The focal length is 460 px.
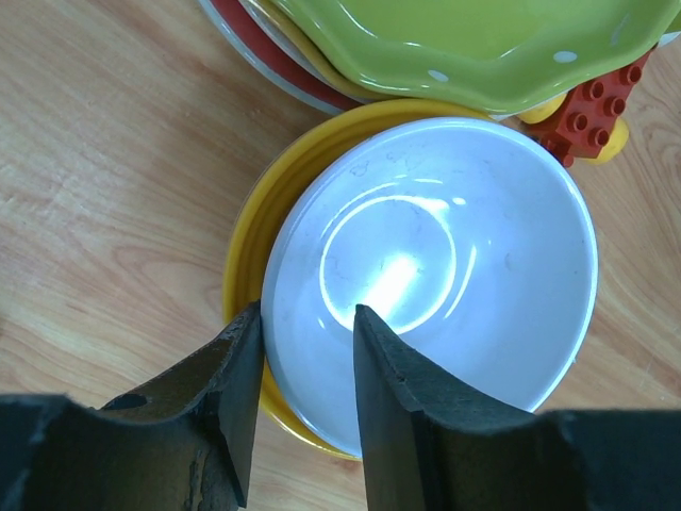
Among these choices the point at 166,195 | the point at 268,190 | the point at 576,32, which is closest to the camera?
the point at 268,190

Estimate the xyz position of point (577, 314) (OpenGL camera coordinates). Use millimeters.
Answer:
(79, -20, -158)

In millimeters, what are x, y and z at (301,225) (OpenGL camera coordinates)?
(-10, 8, -122)

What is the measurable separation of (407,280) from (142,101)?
12.6 centimetres

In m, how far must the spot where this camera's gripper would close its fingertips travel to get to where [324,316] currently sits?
0.011

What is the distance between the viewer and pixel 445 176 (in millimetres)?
153

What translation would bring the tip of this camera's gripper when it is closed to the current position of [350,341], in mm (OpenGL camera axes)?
(14, -12, -18)

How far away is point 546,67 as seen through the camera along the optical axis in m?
0.155

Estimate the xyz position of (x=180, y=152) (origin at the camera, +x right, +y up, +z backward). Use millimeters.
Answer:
(-67, 43, -190)

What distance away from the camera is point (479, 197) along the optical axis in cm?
15.9

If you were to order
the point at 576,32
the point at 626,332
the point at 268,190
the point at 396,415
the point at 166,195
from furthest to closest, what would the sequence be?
the point at 626,332 → the point at 166,195 → the point at 576,32 → the point at 268,190 → the point at 396,415

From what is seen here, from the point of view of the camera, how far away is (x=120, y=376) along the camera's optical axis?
203 mm

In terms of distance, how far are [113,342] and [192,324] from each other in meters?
0.035

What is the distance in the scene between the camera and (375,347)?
0.106 metres

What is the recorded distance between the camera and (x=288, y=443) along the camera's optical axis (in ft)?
0.803

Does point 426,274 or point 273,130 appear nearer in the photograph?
point 426,274

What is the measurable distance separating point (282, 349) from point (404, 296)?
60 mm

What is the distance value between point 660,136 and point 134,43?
0.292 meters

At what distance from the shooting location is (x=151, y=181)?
0.617ft

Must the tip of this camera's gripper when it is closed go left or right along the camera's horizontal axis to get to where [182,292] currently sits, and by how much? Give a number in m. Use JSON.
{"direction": "left", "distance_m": 0.061}

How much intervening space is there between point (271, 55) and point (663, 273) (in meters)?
0.297

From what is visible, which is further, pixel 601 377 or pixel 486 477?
pixel 601 377

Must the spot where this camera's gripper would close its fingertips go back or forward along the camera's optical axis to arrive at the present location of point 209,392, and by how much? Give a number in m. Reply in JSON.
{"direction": "back", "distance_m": 0.071}

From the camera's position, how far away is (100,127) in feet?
0.578

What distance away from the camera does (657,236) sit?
30.5 cm

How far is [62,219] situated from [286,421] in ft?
0.399

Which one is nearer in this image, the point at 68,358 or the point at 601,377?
the point at 68,358
